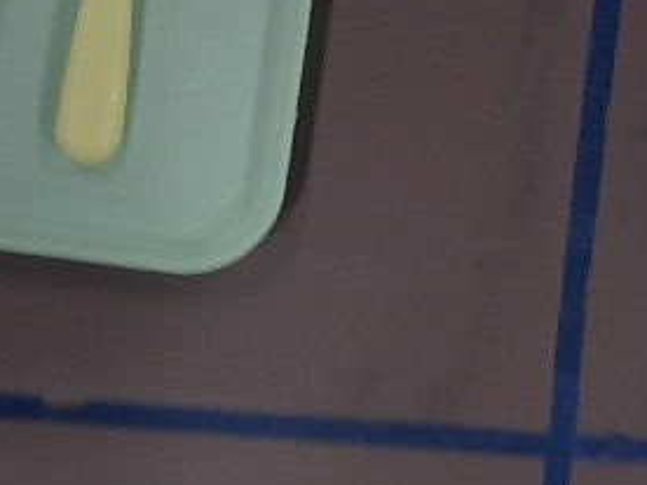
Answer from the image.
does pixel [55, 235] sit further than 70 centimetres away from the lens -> No
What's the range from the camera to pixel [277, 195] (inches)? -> Roughly 14.9 inches
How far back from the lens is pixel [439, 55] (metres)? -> Roughly 0.380 metres
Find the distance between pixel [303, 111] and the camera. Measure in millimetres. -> Roughly 383 millimetres
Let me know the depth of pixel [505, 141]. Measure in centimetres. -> Roughly 38.4 centimetres
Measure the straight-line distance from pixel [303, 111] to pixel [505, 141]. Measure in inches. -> Roughly 2.8 inches
